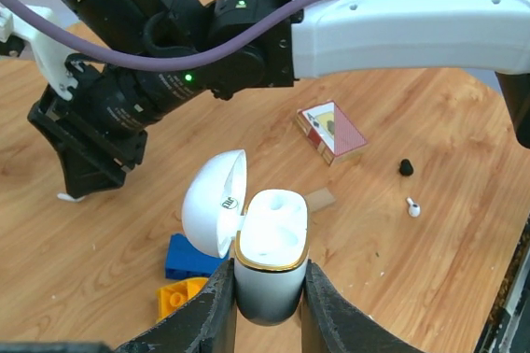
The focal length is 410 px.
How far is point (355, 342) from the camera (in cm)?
8.0
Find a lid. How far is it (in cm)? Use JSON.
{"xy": [213, 204], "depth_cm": 11.4}
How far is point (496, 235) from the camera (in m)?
0.568
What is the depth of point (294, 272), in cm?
11.7
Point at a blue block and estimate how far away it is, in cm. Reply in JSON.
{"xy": [188, 264], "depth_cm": 41.7}
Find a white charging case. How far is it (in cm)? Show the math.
Position in the image: (262, 232)
Opposite edges: (205, 163), (299, 292)
Apparent size = √((299 − 205)² + (292 − 163)²) = 160 px
Actual size ≈ 5.0 cm
Distance from the camera = focal length × actual size ÷ apparent size = 410 × 5.0 ÷ 160 = 12.8 cm
